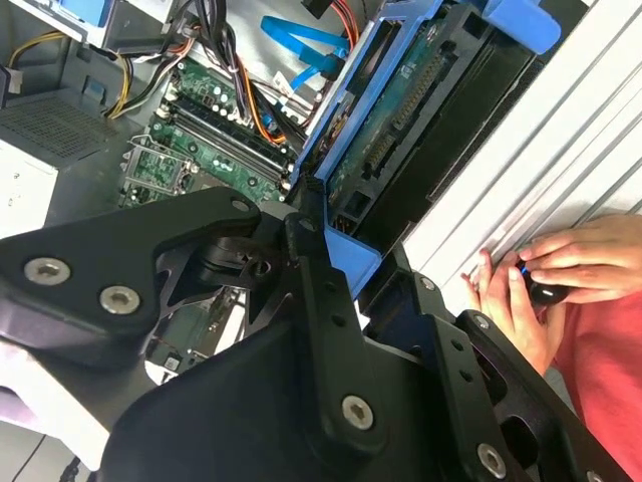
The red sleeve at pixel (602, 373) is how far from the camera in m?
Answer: 0.557 m.
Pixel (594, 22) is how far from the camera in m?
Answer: 0.376 m.
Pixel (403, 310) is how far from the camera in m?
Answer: 0.116 m.
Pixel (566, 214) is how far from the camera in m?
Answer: 0.465 m.
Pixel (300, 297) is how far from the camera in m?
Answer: 0.085 m.
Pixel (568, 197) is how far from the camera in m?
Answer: 0.456 m.
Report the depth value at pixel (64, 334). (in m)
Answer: 0.061 m.
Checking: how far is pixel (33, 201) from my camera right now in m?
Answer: 0.328 m.
